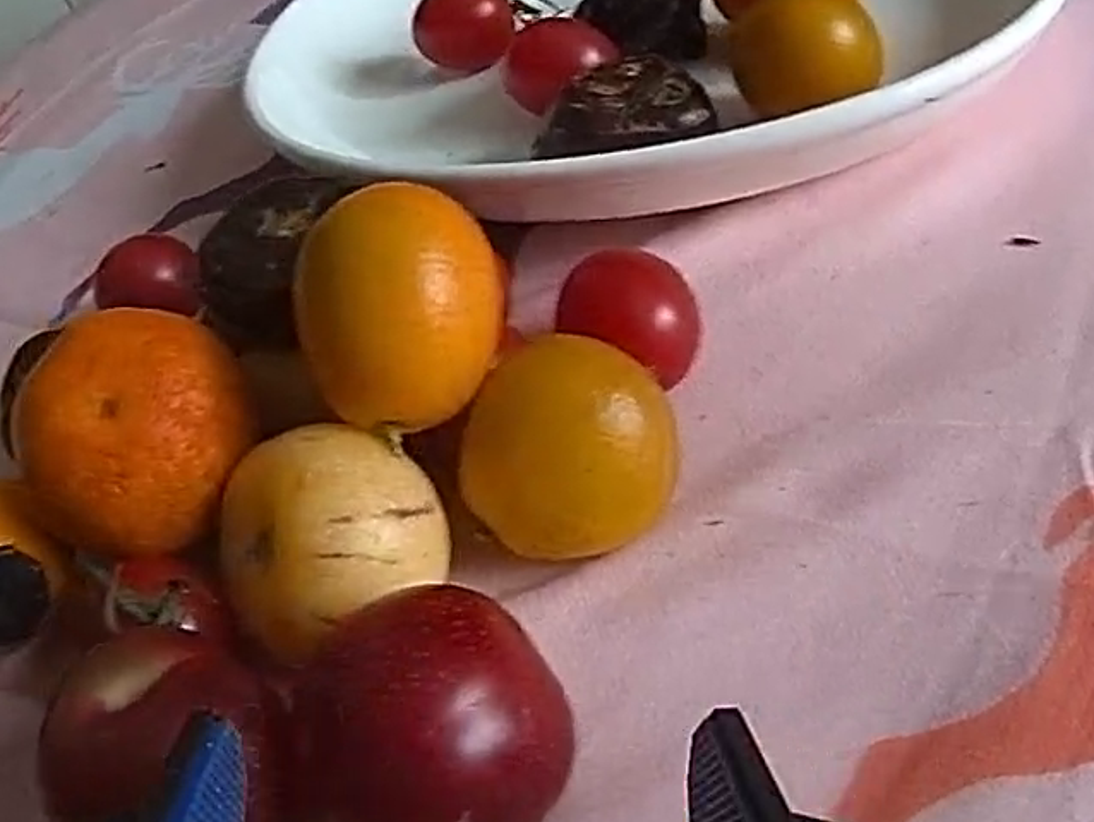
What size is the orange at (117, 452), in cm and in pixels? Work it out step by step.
True size ≈ 4.5 cm
Edge pixels: (72, 540), (187, 318)
Apparent size = √((187 - 72)² + (540 - 318)²) = 250 px
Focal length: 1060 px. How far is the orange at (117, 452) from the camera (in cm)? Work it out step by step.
Distance = focal length × true size / apparent size = 1060 × 4.5 / 250 = 19.1 cm
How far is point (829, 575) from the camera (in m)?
0.162
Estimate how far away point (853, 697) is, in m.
0.144
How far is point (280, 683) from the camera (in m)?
0.171
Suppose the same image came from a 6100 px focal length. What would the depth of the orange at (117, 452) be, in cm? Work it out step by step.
Distance = focal length × true size / apparent size = 6100 × 4.5 / 250 = 109.8 cm
